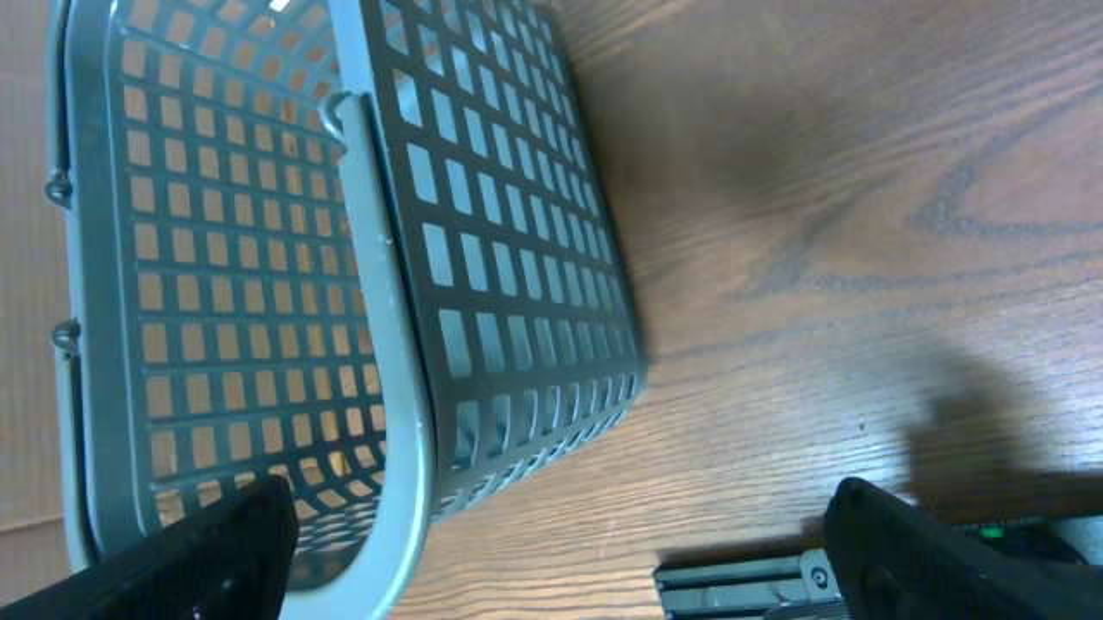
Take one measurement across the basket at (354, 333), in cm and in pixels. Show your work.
Actual size ≈ 30.8 cm
Opposite edges: (73, 308), (629, 308)
Size in the image = 629 − 73 = 556 px
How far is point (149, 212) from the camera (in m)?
0.313
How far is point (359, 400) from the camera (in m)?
0.406
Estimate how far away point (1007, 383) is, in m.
0.303
